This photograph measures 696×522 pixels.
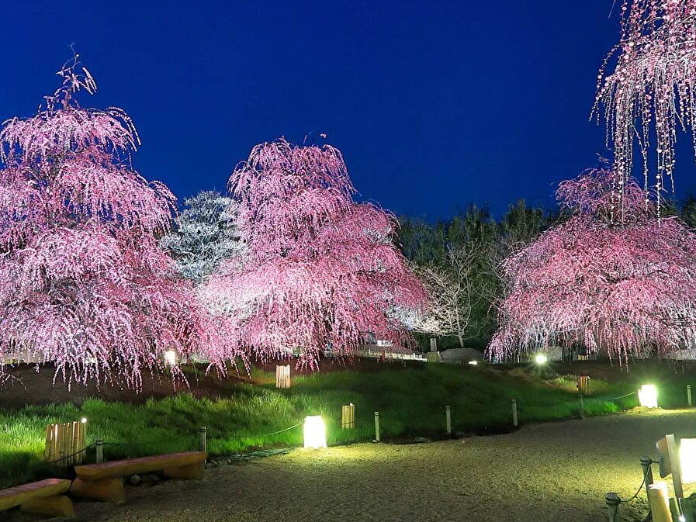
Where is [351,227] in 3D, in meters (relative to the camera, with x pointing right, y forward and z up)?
(-0.06, 24.19, 0.92)

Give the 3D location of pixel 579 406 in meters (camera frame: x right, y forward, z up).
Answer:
(6.17, 25.17, -4.00)

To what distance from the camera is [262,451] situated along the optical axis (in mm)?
16484

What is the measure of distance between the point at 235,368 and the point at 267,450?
671 centimetres

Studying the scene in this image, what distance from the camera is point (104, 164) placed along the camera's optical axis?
56.0ft

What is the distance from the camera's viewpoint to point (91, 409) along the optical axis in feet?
53.1

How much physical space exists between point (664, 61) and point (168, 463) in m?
9.83

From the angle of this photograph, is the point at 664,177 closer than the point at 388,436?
Yes

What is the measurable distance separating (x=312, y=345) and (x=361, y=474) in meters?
9.40

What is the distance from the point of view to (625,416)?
23786mm

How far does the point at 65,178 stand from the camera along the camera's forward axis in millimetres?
16449

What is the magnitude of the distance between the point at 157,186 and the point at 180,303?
2693 millimetres

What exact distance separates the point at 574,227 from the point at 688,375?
248 inches

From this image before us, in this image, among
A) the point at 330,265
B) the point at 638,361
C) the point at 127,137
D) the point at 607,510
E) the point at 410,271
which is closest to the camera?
the point at 607,510

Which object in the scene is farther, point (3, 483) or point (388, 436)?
point (388, 436)

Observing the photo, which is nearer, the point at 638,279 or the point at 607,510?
the point at 607,510

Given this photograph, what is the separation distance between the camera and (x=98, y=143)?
17.2 m

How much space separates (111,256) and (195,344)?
12.7 feet

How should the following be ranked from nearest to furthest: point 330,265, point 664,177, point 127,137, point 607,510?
point 664,177
point 607,510
point 127,137
point 330,265

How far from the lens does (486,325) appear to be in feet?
139

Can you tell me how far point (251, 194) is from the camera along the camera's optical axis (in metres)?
24.6

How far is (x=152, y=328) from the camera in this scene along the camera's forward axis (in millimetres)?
16879

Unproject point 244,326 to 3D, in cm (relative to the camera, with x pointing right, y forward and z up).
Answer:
(-300, 2390, -180)
